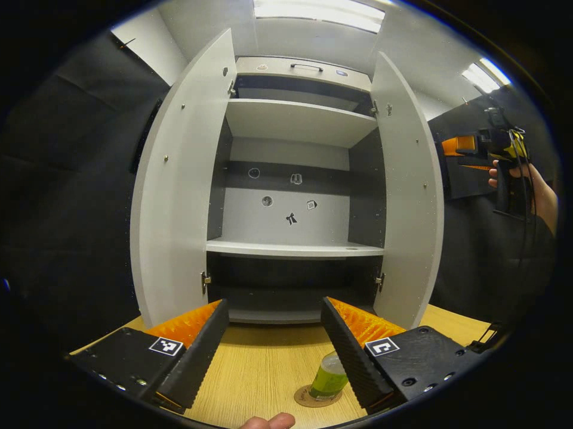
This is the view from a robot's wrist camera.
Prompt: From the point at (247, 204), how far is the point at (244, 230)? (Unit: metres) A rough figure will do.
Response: Approx. 0.11 metres

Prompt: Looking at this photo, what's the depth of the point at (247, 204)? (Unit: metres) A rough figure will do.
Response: Approx. 0.68 metres

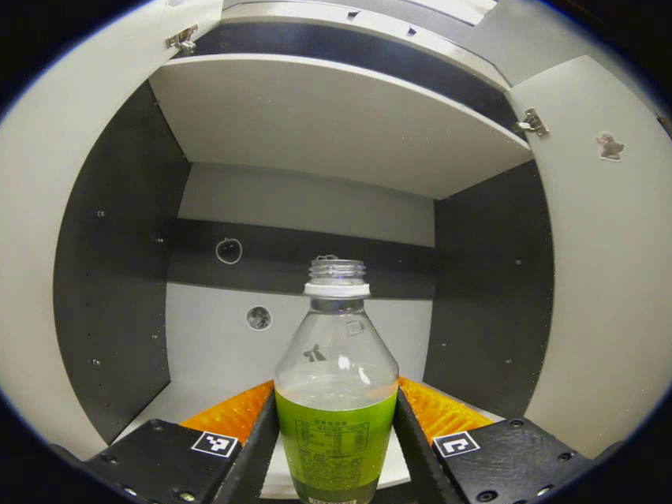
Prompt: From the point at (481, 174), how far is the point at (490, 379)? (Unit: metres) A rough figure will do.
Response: Approx. 0.36 metres

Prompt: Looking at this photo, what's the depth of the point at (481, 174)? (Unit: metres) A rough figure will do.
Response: Approx. 0.34 metres

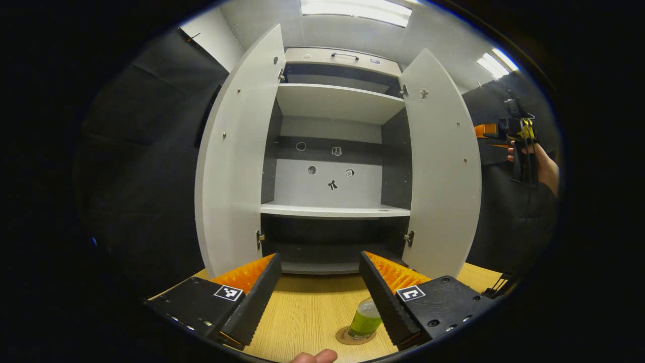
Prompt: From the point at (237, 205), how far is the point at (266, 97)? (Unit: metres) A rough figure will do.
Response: Approx. 0.30 metres

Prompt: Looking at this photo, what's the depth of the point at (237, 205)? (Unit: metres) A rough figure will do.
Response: Approx. 0.25 metres

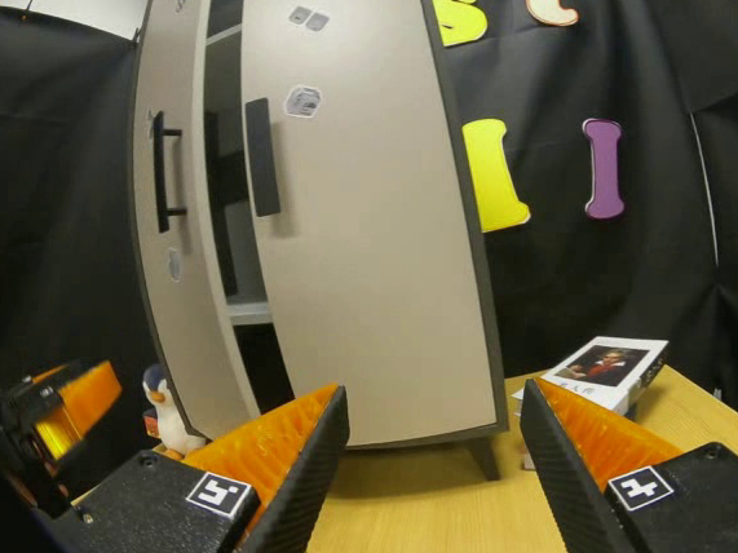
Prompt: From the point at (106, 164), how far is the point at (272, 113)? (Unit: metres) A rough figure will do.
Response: Approx. 0.60 metres

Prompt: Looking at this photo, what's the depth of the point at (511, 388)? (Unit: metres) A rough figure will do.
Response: Approx. 0.71 metres

